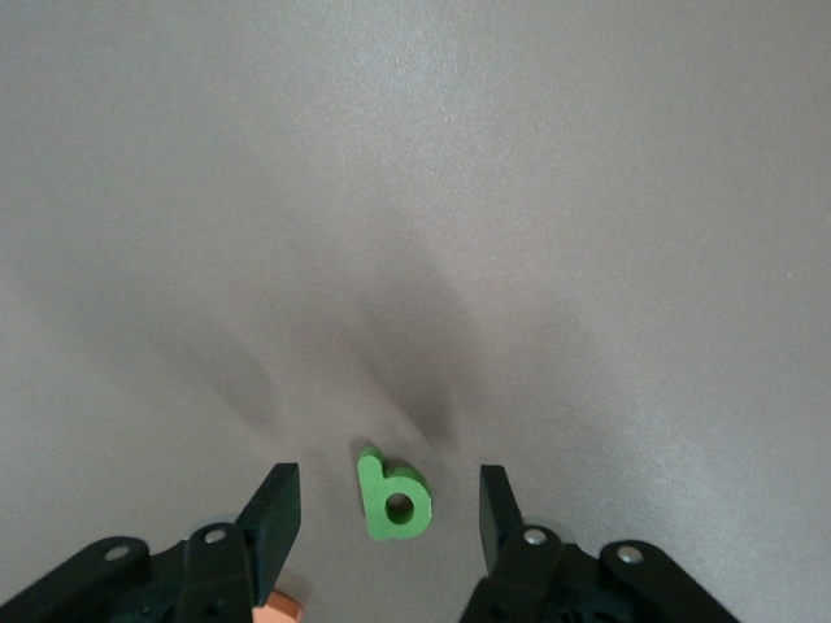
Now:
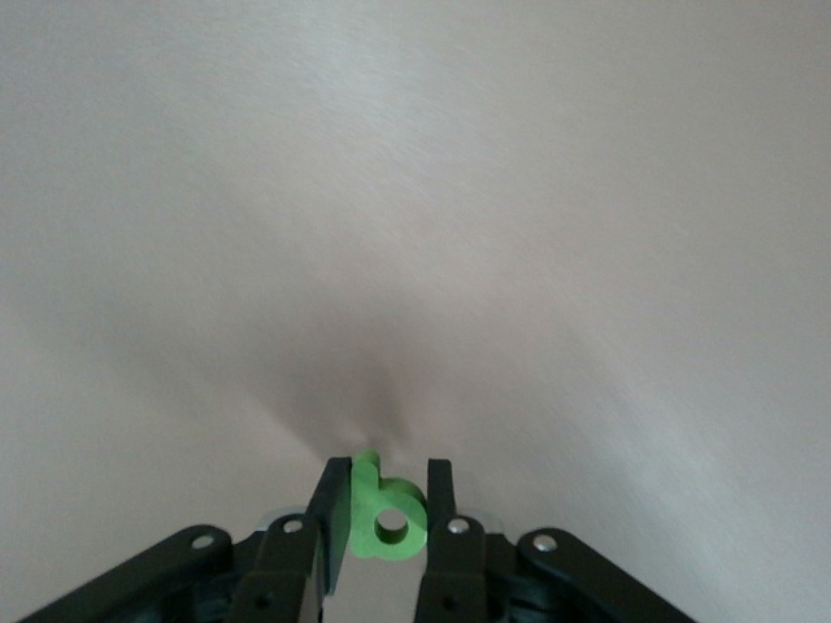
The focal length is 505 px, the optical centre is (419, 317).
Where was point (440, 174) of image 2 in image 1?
[551, 206]
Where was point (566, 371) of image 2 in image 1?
[660, 419]
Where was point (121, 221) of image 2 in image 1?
[214, 227]
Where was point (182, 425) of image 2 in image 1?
[257, 440]
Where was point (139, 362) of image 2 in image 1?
[219, 373]
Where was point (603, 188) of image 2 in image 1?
[720, 234]
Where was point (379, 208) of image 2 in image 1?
[484, 235]
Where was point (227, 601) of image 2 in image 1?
on the gripper
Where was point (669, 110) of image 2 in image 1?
[801, 157]
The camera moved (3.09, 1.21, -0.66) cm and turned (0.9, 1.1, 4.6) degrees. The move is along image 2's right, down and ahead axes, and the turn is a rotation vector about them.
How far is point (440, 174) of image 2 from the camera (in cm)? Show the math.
In image 1: (551, 206)
Lens distortion: small
Corrected for the turn = (551, 206) rotated by (-0.9, -1.1, -4.6) degrees = (531, 205)
Parallax in x = 531 - 440 = 91 px
Pixels from centre = 531 - 419 = 112 px
Depth = (focal length * move right - pixels from centre * move ahead) / parallax = (505 * 3.09 - 112 * (-0.66)) / 91 = (1560.45 - (-73.92)) / 91 = 1634.37 / 91 = 18.0 cm
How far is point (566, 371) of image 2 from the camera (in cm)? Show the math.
In image 1: (660, 419)
Lens distortion: small
Corrected for the turn = (660, 419) rotated by (-0.9, -1.1, -4.6) degrees = (657, 407)
Parallax in x = 657 - 566 = 91 px
Pixels from centre = 657 - 419 = 238 px
Depth = (focal length * move right - pixels from centre * move ahead) / parallax = (505 * 3.09 - 238 * (-0.66)) / 91 = (1560.45 - (-157.08)) / 91 = 1717.53 / 91 = 18.9 cm
